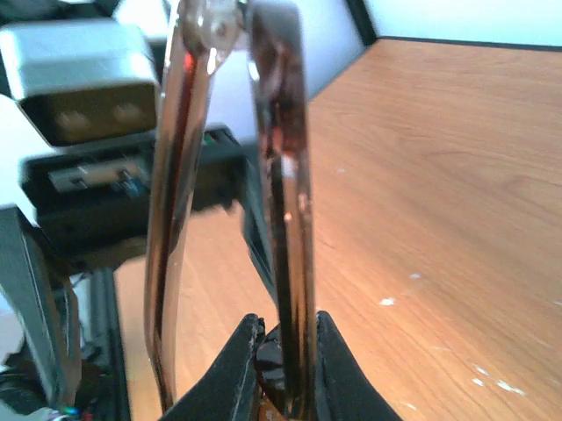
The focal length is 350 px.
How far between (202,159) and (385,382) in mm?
257

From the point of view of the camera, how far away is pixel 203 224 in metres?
0.608

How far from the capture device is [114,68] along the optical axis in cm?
10.8

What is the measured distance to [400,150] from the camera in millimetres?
466

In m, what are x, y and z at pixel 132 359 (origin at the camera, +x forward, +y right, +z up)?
(0.484, -0.211, -0.214)

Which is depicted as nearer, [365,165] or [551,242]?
[551,242]

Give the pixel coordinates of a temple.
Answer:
(171, 219)

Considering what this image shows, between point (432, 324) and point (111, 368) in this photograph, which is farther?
point (111, 368)

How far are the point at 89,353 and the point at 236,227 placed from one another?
29.6 centimetres

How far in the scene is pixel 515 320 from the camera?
27.7 centimetres

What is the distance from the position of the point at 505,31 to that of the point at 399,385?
52.5 centimetres

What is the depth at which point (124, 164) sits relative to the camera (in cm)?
16.4

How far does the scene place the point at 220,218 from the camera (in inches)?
23.15

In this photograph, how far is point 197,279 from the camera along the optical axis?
520mm

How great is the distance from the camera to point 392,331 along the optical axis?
0.322 metres

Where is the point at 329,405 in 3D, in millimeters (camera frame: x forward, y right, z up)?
(53, 8, -31)

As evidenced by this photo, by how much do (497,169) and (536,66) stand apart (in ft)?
0.580

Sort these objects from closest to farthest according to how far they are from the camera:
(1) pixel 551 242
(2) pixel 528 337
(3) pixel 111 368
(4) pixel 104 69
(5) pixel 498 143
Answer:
(4) pixel 104 69
(2) pixel 528 337
(1) pixel 551 242
(5) pixel 498 143
(3) pixel 111 368
